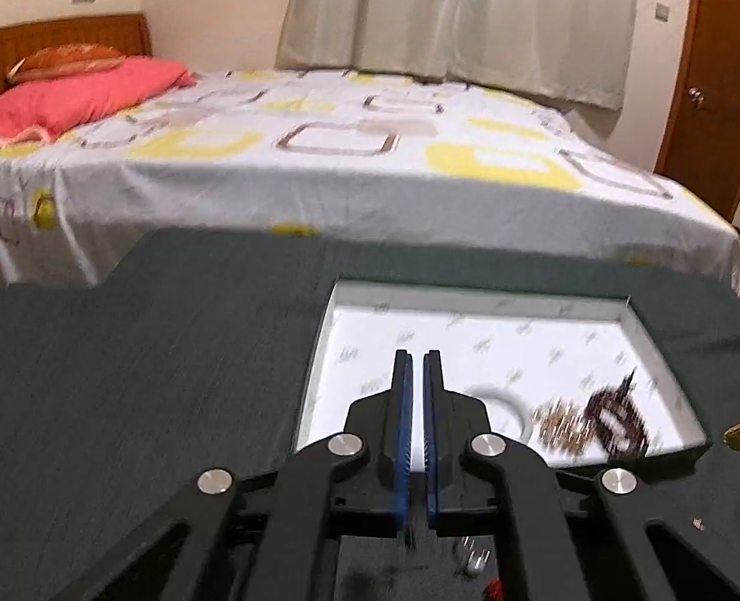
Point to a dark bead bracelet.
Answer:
(618, 420)

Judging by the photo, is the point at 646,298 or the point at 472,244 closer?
the point at 646,298

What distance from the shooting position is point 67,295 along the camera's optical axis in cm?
40.8

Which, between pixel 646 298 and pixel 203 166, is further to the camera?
pixel 203 166

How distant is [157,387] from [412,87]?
152.8cm

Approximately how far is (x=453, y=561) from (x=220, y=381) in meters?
0.232

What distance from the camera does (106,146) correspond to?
702 millimetres

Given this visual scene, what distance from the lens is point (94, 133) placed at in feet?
2.618

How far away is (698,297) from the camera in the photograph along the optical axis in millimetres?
497

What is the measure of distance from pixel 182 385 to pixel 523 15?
6.343 ft

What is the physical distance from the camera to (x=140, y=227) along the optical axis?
628 mm

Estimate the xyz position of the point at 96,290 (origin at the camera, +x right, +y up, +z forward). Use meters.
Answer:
(-0.330, 0.003, 0.422)

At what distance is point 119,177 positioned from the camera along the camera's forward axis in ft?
2.022

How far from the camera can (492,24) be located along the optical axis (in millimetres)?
1500

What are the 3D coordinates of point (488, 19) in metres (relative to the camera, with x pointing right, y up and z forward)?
(0.499, 1.244, 1.488)

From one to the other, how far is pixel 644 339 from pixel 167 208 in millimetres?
701

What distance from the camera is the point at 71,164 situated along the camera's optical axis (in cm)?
62.3

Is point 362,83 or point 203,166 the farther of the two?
point 362,83
